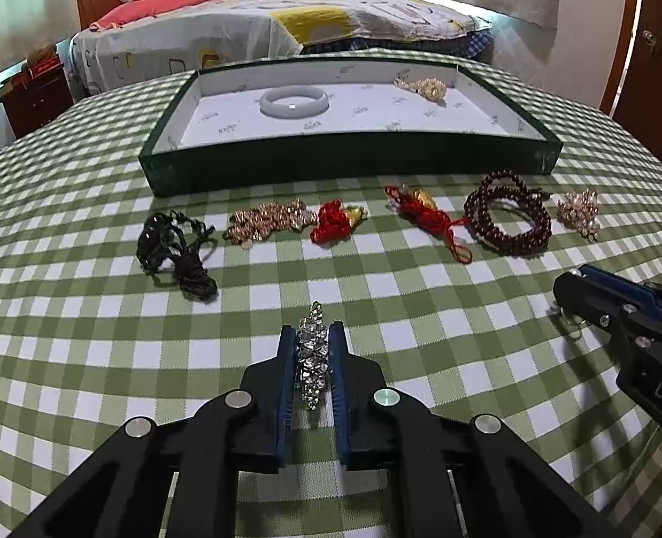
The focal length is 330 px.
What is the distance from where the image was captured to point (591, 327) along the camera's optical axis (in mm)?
142

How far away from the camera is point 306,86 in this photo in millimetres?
312

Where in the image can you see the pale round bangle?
(293, 101)

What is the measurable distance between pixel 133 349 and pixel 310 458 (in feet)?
0.31

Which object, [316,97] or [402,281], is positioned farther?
[316,97]

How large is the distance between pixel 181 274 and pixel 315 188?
0.341ft

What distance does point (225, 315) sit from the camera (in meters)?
0.15

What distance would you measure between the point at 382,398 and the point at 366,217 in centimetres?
13.2

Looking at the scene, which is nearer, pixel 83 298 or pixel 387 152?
pixel 83 298

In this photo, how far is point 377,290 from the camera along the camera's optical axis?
15.9 cm

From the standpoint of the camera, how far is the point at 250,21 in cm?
51.0

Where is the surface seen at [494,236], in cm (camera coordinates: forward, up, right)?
(17.9, 1.9, 9.8)

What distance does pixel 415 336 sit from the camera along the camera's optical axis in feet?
0.47

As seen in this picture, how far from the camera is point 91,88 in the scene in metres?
1.27

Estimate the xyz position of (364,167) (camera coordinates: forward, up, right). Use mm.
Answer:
(213, 68, 23)

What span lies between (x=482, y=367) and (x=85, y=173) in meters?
0.34

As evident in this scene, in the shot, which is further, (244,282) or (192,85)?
(192,85)

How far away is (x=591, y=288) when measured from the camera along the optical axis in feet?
0.38
